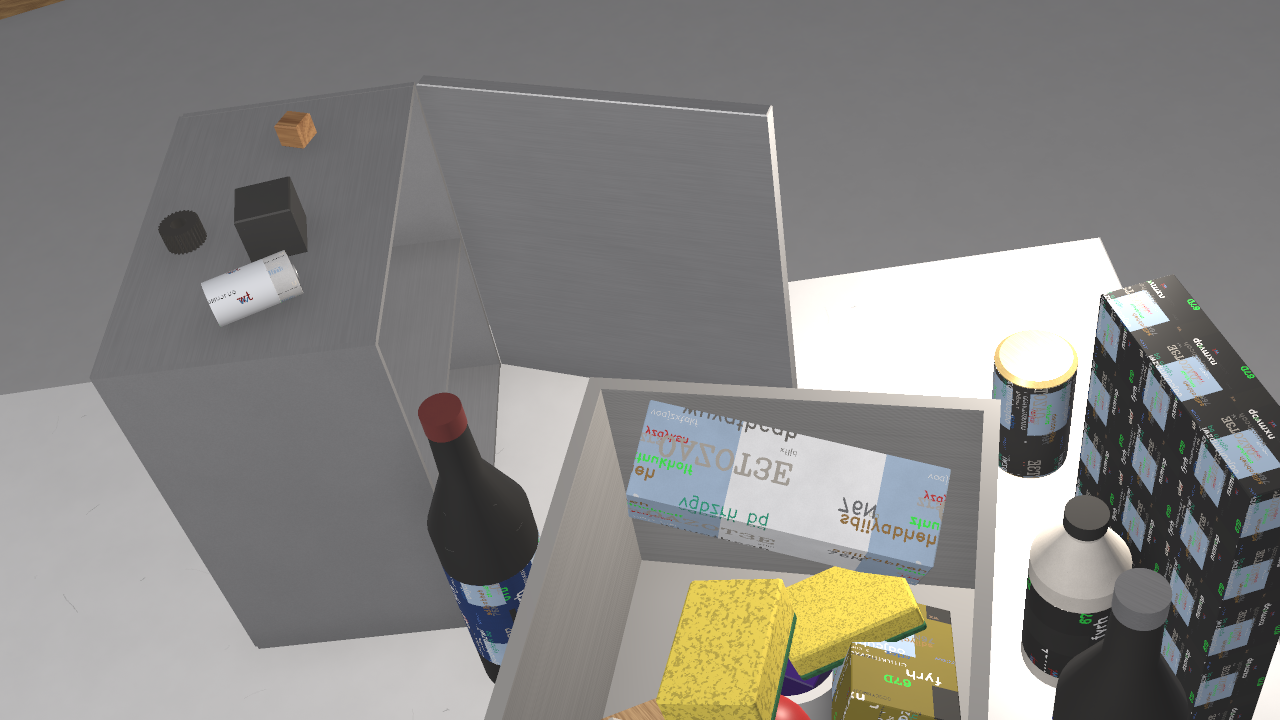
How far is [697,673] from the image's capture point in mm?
887

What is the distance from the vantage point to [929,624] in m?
1.004

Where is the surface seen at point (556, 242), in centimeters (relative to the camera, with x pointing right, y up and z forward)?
(-7.4, 10.4, 122.9)

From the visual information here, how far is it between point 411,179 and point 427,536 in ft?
1.061

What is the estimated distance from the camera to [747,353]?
1251 millimetres

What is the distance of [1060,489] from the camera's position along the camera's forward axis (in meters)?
1.186

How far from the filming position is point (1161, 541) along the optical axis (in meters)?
0.951

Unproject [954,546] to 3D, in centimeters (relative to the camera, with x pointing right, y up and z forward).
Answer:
(24.6, -14.6, 109.1)

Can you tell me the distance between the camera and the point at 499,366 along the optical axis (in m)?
1.381

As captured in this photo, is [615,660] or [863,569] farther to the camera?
[615,660]

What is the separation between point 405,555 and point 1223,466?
0.604 metres

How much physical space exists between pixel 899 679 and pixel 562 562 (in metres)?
0.242

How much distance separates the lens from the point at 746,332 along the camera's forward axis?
1231mm

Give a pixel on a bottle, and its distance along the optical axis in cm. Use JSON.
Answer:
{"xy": [1070, 586], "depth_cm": 97.0}

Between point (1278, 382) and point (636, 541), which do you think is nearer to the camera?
point (636, 541)

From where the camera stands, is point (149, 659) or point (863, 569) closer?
point (863, 569)

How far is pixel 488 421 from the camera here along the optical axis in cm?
132.9

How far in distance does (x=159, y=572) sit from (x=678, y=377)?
505mm
